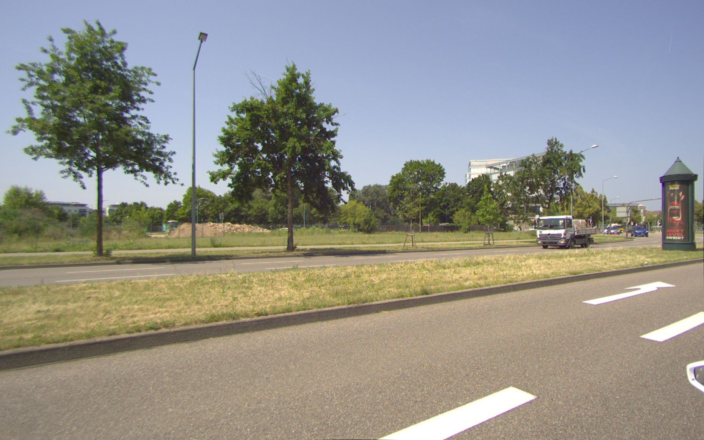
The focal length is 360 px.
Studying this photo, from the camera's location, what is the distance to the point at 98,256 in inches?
624

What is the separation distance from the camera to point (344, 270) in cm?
894

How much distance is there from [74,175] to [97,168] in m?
1.65

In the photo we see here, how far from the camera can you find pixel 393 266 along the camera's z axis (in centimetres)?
1035

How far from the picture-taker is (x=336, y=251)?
2198 centimetres

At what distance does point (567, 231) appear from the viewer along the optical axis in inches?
1108

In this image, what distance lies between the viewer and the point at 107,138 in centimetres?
1525

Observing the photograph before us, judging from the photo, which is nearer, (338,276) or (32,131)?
(338,276)

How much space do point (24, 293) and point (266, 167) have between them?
15.7 m

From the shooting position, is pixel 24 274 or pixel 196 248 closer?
pixel 24 274

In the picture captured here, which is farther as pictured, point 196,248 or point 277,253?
point 196,248

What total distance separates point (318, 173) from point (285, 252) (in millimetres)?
5192

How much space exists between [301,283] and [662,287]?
871 cm

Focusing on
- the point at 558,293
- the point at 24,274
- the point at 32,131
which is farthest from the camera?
the point at 32,131

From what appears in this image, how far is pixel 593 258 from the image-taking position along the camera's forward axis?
13.2 metres

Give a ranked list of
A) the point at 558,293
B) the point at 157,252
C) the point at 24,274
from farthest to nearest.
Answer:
the point at 157,252 → the point at 24,274 → the point at 558,293

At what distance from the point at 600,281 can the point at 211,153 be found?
18.8 metres

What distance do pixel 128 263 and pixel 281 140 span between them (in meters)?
9.16

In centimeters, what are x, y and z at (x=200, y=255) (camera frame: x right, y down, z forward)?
(-756, 152, 1762)

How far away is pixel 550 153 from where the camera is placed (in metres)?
37.8

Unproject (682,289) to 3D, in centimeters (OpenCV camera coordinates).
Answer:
(780, 152, 857)

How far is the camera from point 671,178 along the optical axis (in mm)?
21362

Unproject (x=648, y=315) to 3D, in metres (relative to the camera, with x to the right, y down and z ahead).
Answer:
(4.95, 1.51, 6.09)
